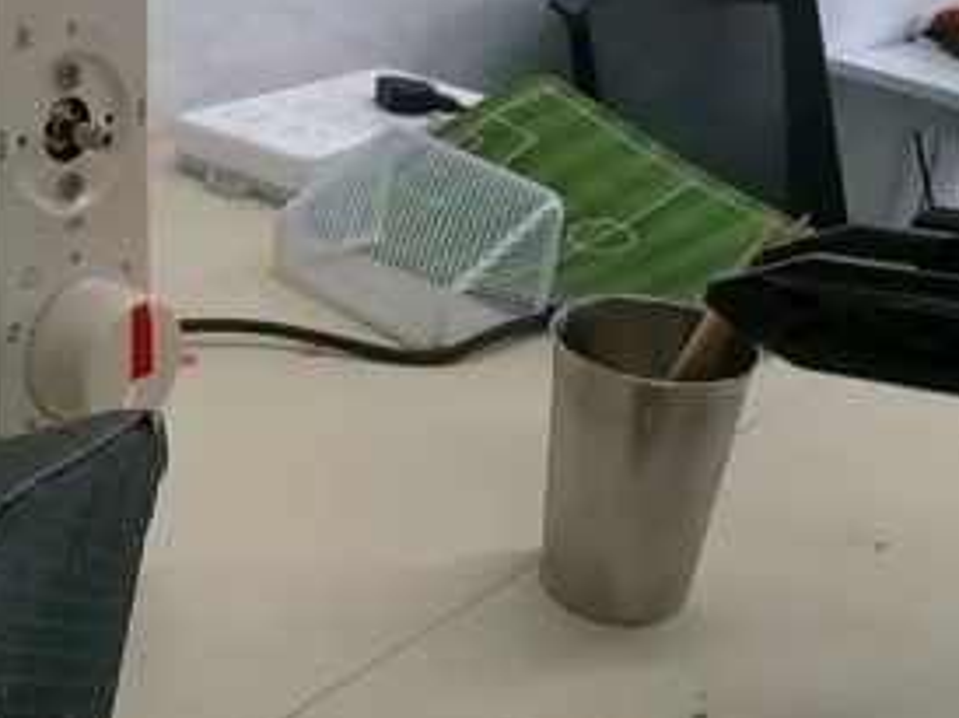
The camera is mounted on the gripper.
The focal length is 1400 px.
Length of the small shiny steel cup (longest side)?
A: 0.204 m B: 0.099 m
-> B
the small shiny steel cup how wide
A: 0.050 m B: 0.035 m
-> A
